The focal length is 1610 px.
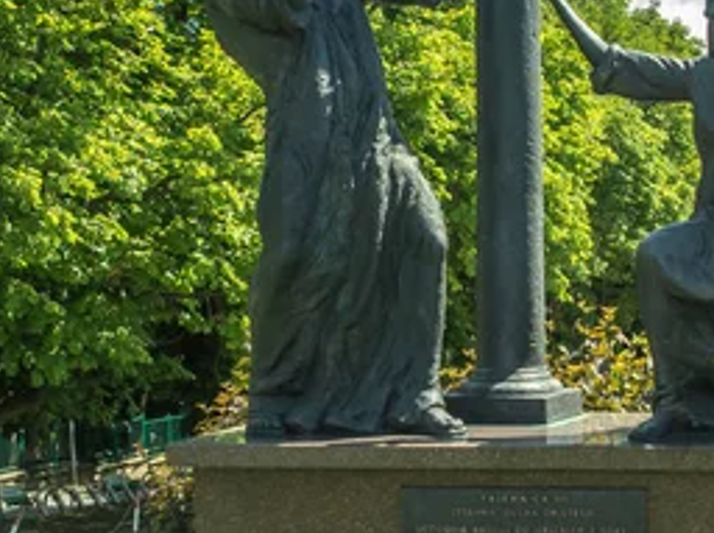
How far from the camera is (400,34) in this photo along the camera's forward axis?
19276mm

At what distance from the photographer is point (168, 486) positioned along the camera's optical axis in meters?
8.54

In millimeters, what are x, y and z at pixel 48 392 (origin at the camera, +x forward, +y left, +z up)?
(19767, 3803, -1548)

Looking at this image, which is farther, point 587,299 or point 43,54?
point 587,299

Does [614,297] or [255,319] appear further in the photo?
[614,297]

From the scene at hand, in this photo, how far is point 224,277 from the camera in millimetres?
17361

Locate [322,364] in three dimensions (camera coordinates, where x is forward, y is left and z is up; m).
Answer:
(6.09, 0.13, -0.37)

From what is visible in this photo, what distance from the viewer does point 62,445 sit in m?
31.7

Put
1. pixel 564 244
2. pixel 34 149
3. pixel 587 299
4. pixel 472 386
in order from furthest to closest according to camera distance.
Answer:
pixel 587 299 > pixel 564 244 > pixel 34 149 > pixel 472 386

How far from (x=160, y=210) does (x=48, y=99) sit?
5.50ft

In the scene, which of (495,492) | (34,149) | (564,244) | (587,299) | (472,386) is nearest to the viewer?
(495,492)

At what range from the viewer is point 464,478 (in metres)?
5.59

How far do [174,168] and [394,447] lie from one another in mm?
11694

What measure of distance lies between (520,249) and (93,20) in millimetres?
11171

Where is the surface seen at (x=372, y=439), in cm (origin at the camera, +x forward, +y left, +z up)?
(582, -5, -62)

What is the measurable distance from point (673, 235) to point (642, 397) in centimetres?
387

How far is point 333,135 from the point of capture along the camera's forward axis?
6093 millimetres

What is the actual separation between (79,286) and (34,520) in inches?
321

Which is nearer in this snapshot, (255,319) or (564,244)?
(255,319)

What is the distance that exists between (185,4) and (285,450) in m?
15.0

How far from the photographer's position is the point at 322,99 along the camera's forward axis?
6.10m

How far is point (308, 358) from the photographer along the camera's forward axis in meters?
6.08

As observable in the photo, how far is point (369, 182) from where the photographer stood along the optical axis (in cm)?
609
